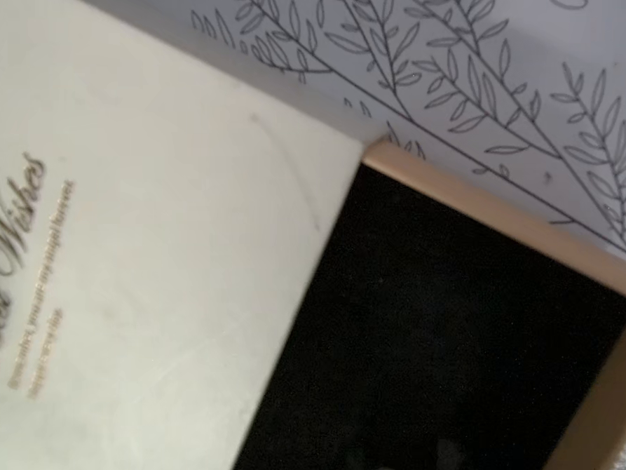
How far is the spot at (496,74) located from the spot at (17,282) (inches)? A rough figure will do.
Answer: I get 4 in.
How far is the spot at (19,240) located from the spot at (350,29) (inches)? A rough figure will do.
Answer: I get 3 in.
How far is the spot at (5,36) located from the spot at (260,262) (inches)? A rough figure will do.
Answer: I get 2 in.
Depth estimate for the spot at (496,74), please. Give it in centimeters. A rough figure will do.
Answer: Looks like 10 cm.
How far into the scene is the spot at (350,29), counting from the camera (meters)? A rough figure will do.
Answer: Roughly 0.10 m.
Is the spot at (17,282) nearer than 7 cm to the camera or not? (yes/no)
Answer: no
